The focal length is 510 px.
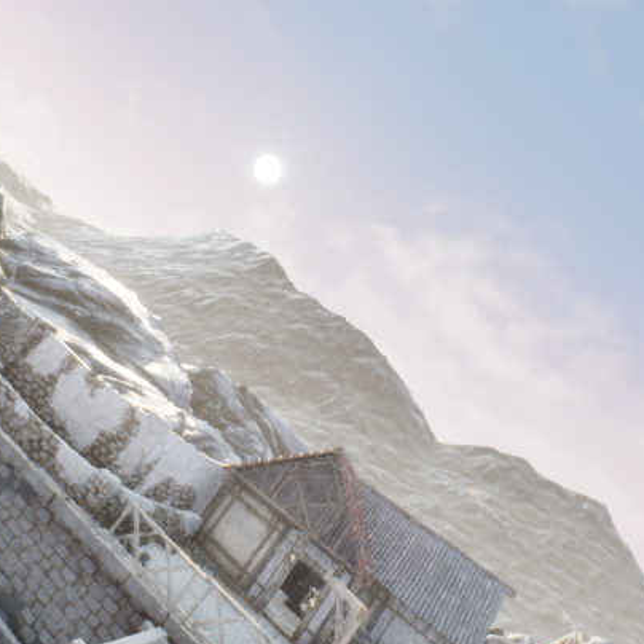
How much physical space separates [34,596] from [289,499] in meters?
8.57

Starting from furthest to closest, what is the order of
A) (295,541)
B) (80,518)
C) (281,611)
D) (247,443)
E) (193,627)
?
1. (247,443)
2. (281,611)
3. (295,541)
4. (80,518)
5. (193,627)

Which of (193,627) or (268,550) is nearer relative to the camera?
(193,627)

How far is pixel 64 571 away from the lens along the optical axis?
1230cm

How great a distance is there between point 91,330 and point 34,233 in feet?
31.7

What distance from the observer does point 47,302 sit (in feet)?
80.4

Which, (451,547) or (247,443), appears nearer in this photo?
(451,547)

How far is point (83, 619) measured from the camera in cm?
1173

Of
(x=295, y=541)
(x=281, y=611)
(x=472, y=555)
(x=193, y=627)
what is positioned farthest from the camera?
(x=472, y=555)

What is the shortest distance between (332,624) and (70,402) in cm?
1111

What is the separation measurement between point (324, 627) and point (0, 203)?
2398 cm

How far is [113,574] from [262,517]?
6750mm

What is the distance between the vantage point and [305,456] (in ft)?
59.0

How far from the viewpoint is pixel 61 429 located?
15.3 meters

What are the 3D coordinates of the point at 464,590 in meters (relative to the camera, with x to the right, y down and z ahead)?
(5.68, 11.08, 21.70)

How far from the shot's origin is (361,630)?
19.8 metres

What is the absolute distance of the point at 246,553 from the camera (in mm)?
17663

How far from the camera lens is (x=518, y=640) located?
29.9m

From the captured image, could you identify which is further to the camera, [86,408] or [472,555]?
[472,555]

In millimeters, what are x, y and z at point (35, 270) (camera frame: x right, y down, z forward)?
(-15334, -2725, 25501)

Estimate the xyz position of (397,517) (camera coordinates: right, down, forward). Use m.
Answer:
(3.29, 8.99, 23.82)

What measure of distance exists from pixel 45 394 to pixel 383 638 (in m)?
16.3

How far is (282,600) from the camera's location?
818 inches
